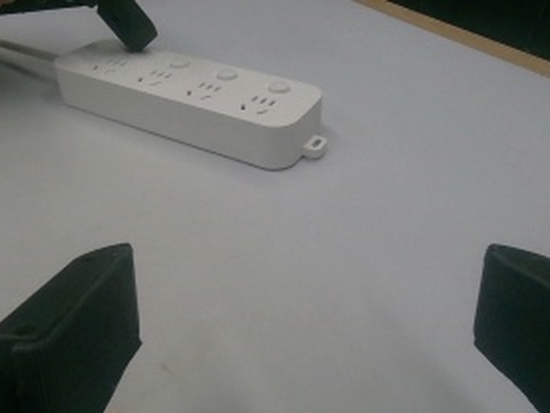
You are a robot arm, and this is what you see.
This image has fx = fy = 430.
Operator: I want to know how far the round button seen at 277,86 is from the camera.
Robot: approximately 29.0 cm
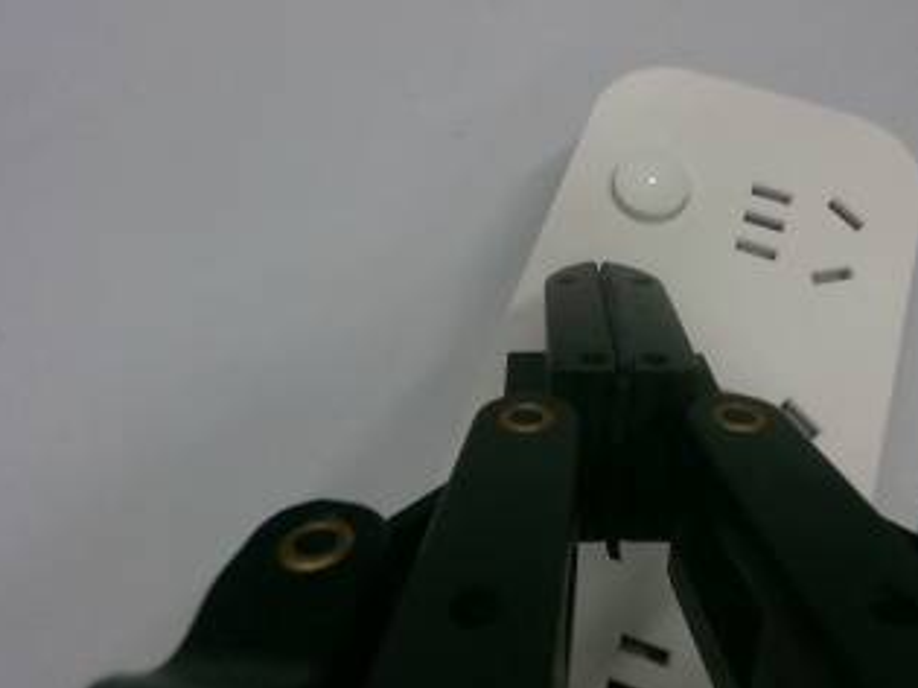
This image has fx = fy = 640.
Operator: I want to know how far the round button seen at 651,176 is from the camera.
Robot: approximately 12.2 cm
